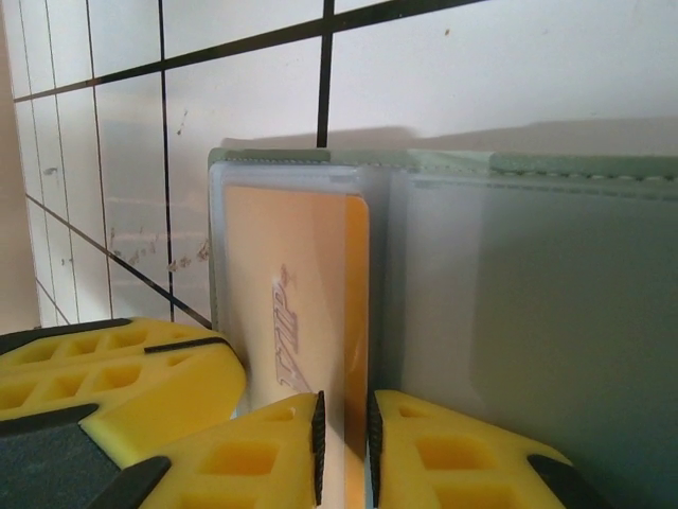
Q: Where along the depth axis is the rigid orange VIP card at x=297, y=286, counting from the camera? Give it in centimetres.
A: 10.1 centimeters.
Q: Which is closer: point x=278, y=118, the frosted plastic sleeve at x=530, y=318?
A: The frosted plastic sleeve at x=530, y=318.
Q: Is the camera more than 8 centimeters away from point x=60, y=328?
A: Yes.
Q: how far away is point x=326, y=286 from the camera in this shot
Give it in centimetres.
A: 9.1 centimeters.
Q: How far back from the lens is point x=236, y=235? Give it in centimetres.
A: 12.4 centimeters.
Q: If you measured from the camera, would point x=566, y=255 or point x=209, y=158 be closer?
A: Point x=566, y=255.
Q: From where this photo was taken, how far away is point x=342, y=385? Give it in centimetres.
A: 9.1 centimeters.
